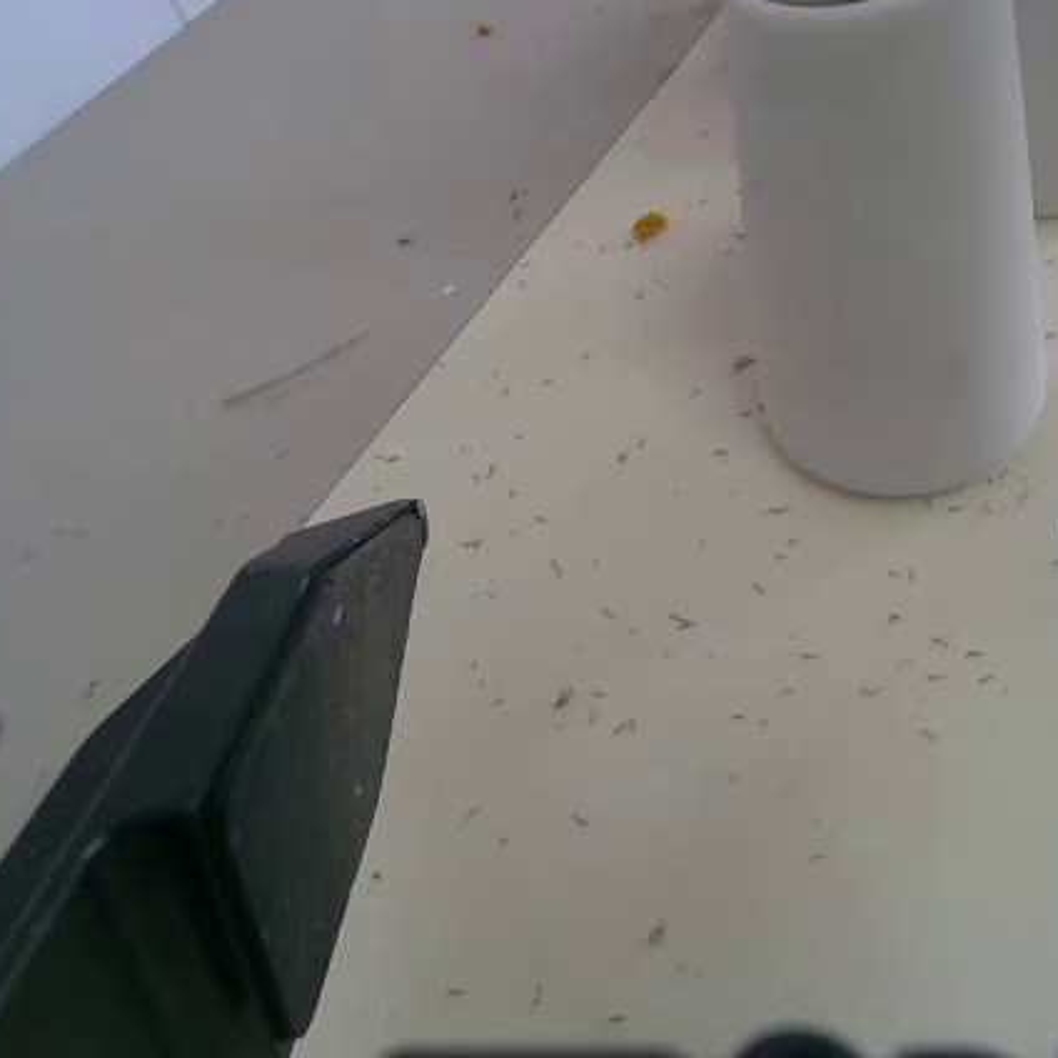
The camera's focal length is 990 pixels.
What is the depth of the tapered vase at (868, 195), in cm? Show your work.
True size: about 6.5 cm
Opposite edges: (743, 207), (1028, 180)
Size in the image = sqrt((1028 - 743)^2 + (207 - 180)^2) = 286 px
Depth = focal length * true size / size in the image = 990 * 6.5 / 286 = 22.5 cm
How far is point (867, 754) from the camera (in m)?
0.239
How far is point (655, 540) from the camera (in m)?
0.292
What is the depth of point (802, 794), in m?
0.238
